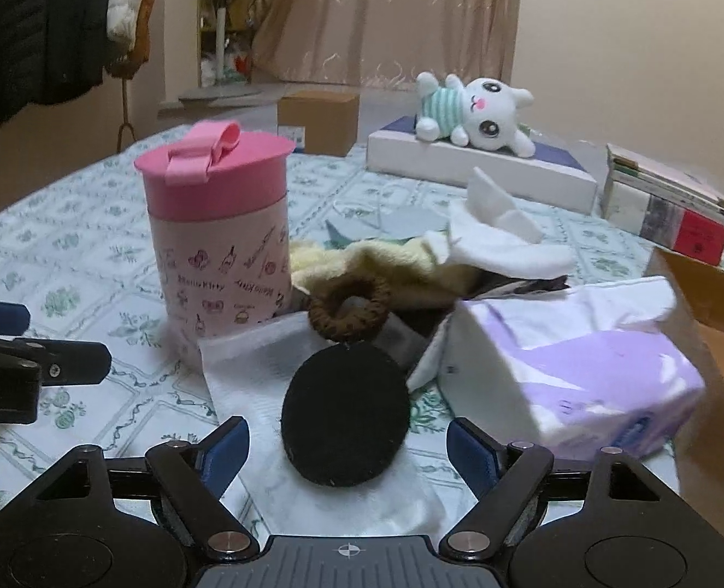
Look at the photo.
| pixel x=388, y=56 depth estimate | 1.943 m |
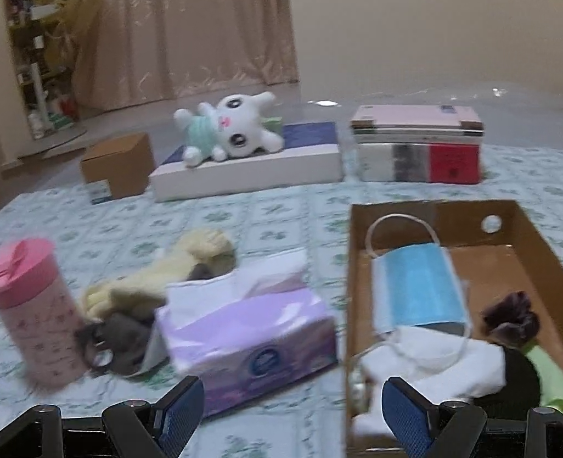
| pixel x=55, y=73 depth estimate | 2.071 m |
